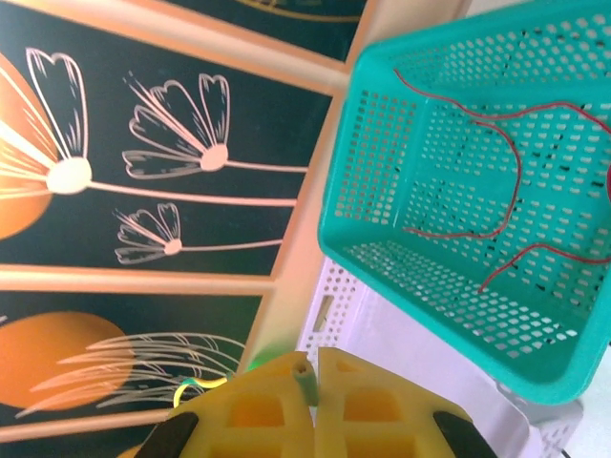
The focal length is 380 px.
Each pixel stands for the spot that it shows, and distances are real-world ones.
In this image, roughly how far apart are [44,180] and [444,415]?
1.670 ft

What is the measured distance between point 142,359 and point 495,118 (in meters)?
0.64

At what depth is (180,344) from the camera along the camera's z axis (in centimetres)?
66.2

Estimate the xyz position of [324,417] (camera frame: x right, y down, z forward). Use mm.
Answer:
(3, 31, 63)

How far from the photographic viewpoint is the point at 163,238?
0.53 m

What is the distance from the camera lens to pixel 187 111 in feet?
1.47

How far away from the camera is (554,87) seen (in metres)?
0.34

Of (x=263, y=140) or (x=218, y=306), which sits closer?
(x=263, y=140)

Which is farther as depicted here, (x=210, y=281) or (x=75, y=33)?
(x=210, y=281)

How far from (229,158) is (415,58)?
256mm

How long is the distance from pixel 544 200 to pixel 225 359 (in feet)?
1.96

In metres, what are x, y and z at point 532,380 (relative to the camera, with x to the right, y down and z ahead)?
(0.149, 0.097, 0.245)

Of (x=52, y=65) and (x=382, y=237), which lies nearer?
(x=52, y=65)

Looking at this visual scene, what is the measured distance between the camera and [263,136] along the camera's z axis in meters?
0.50

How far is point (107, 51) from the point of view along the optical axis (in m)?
0.39

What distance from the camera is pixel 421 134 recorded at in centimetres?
49.9

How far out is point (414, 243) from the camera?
489mm
